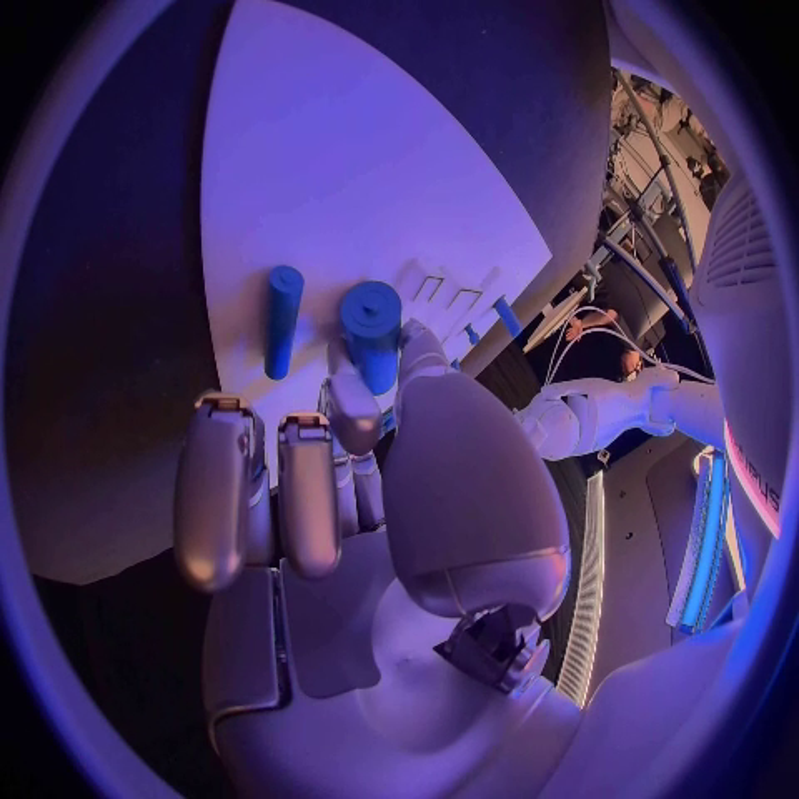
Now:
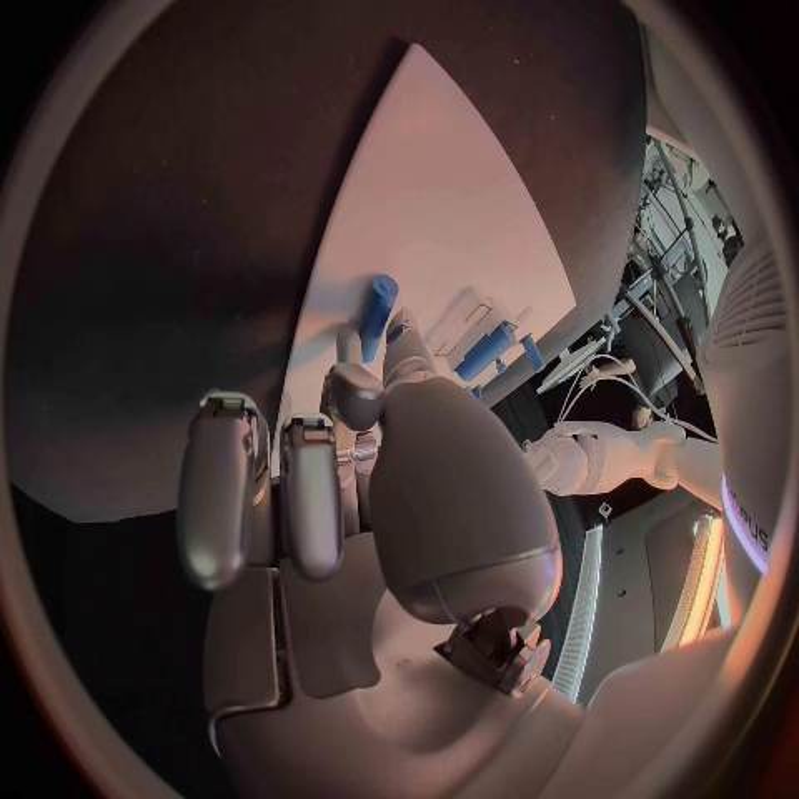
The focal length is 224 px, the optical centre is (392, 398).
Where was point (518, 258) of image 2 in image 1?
[470, 215]
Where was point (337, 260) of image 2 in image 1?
[230, 276]
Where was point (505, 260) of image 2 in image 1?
[453, 219]
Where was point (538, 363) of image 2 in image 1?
[515, 328]
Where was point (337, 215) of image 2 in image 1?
[211, 228]
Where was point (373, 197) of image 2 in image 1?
[248, 191]
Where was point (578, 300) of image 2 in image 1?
[554, 251]
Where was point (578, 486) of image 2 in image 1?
[572, 449]
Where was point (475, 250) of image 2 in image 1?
[408, 215]
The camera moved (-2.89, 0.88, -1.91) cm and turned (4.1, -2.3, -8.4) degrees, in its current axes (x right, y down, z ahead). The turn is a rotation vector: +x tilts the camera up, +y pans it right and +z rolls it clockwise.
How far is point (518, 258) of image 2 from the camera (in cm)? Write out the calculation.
Match in image 1: (470, 215)
Lens distortion: too large to triangulate
Depth ~ 14.4 cm
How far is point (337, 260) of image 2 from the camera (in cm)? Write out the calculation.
Match in image 1: (230, 276)
Lens distortion: too large to triangulate
Depth ~ 9.3 cm
